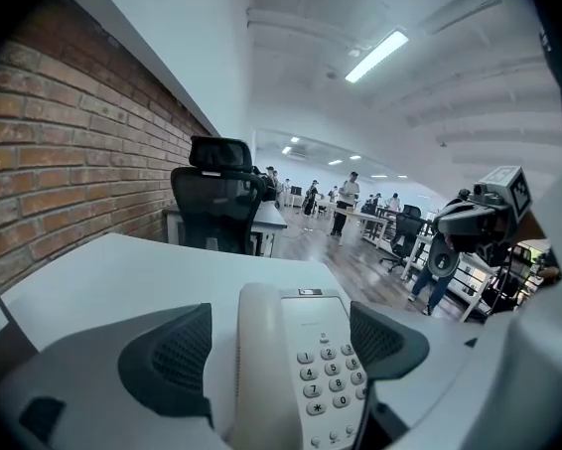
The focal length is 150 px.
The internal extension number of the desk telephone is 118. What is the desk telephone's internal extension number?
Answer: 118
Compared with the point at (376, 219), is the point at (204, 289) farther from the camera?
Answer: Nope
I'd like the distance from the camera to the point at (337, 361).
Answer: About 13 cm
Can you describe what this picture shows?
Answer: A gripper is positioned around a white corded-style telephone on a white table, with a large open office and several people in the background.
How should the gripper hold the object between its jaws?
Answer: Gently, without pressing any buttons
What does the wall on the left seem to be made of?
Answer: Brick
